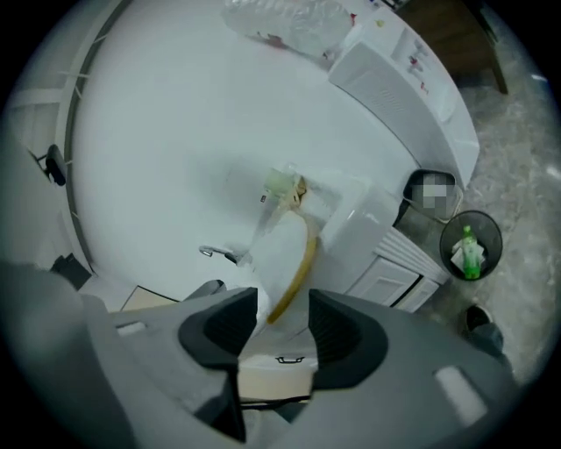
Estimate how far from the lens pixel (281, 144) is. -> 47.3 cm
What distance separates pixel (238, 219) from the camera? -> 60.8 cm
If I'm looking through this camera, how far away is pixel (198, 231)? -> 63.0 cm
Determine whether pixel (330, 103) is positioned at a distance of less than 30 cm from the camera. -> No
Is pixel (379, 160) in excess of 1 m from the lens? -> No
